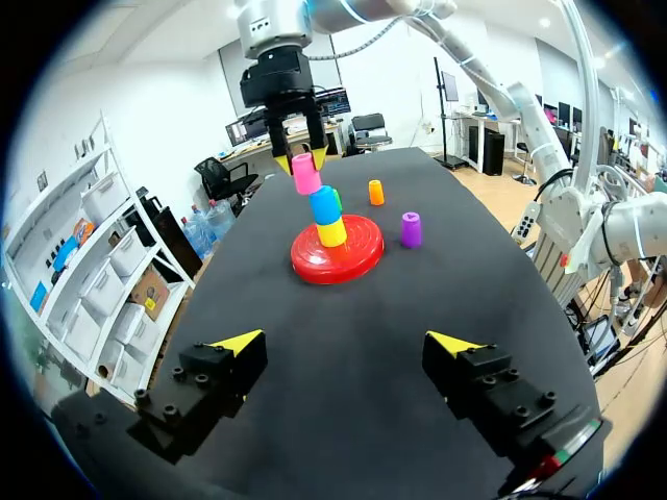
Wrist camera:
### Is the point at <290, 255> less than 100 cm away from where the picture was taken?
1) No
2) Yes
2

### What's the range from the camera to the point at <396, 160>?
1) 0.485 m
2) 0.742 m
2

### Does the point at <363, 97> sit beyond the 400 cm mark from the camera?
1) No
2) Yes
1

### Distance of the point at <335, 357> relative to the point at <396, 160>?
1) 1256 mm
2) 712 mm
2

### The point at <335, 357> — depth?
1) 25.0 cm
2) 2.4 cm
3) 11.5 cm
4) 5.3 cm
1

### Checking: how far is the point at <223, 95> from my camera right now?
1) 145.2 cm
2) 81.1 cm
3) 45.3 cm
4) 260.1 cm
4

